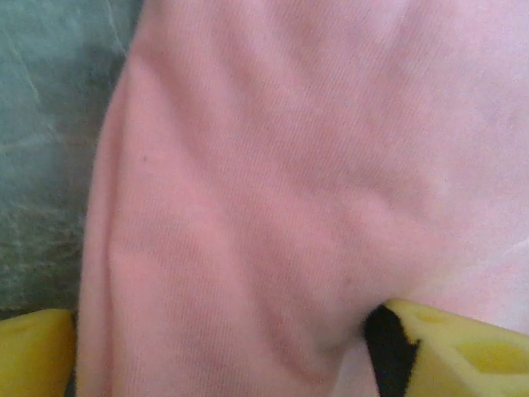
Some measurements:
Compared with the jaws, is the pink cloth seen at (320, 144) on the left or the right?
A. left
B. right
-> B. right
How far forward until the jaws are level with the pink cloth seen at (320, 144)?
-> 5 millimeters
